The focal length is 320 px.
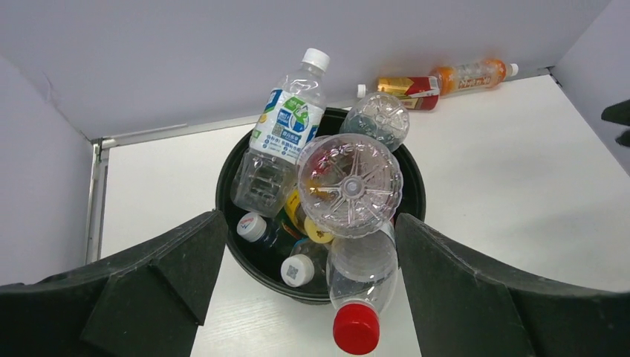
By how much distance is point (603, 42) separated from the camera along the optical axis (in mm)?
748

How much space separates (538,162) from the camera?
27.92 inches

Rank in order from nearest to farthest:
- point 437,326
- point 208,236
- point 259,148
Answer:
1. point 437,326
2. point 208,236
3. point 259,148

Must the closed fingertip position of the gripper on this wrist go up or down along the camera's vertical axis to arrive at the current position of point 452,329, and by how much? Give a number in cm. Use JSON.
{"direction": "down", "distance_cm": 2.2}

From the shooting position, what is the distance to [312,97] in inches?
13.97

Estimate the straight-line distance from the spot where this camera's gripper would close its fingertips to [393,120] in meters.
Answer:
0.20

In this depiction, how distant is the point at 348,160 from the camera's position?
19.1 centimetres

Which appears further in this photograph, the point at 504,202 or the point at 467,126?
the point at 467,126

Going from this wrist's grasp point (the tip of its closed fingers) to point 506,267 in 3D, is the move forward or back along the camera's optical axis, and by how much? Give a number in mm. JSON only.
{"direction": "back", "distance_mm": 66}

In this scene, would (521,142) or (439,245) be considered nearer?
(439,245)

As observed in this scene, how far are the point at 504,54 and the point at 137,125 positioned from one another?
892 millimetres

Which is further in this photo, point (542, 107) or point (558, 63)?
point (558, 63)

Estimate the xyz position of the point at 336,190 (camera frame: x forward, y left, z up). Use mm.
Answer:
(195, -10, -5)

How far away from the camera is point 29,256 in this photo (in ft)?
1.62

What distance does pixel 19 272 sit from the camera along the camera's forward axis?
18.42 inches

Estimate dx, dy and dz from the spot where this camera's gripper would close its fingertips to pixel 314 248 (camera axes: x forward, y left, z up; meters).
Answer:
(0.190, 0.000, -0.053)

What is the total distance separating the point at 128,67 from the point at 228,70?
17.9cm

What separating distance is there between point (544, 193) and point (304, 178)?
673 millimetres

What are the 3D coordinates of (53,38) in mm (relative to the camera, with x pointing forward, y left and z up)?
(514, 429, 232)

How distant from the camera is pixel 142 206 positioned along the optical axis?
2.108ft

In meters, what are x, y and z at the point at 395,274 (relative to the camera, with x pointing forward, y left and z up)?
(0.266, -0.063, -0.076)

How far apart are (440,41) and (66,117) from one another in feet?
2.64

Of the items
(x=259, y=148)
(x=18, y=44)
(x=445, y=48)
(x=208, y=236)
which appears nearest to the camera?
(x=208, y=236)

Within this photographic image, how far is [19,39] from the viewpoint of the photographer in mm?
504

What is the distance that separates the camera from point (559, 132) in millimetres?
750

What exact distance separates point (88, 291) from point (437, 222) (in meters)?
0.64

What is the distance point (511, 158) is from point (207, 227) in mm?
757
